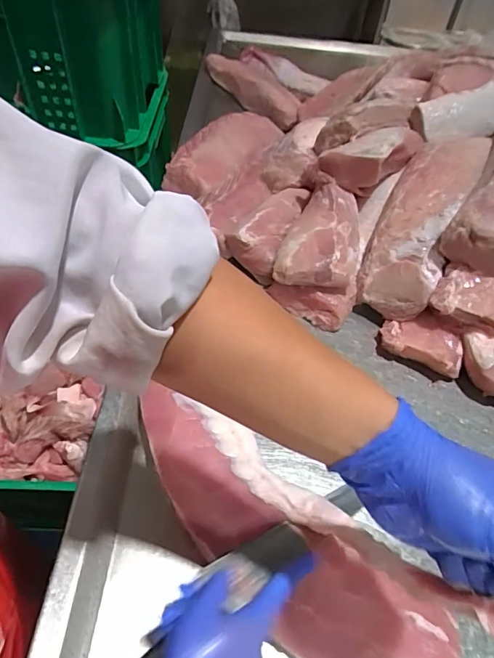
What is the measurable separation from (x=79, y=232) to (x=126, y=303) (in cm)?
5.8

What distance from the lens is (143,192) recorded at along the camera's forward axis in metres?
0.26

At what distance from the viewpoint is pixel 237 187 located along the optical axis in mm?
911

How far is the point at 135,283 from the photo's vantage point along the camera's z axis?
221 mm

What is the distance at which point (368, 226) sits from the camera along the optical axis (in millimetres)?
810

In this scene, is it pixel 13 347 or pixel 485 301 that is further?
pixel 485 301

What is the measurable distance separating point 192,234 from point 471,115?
1047mm

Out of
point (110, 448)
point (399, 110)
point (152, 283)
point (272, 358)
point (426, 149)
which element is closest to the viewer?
point (152, 283)

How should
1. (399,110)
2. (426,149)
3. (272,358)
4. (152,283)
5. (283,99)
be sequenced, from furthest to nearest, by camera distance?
(283,99)
(399,110)
(426,149)
(272,358)
(152,283)

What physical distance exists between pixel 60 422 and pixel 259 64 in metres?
1.43

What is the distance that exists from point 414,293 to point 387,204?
0.18 metres

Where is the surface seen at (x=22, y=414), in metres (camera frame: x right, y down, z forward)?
(-0.528, 0.201, 1.027)

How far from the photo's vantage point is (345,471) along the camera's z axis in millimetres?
276

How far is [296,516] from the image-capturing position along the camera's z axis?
42.9 centimetres

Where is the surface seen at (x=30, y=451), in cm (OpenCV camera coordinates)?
(-49.0, 27.7, 98.8)

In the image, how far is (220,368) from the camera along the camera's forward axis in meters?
0.26

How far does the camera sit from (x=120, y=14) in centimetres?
58.2

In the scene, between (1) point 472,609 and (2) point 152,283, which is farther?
(1) point 472,609

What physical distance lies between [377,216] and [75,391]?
2.488 ft

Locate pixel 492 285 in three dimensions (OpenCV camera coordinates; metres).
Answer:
(0.376, -0.067, 0.669)

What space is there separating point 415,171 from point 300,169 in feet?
0.74

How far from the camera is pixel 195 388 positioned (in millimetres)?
279

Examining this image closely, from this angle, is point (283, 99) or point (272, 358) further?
point (283, 99)
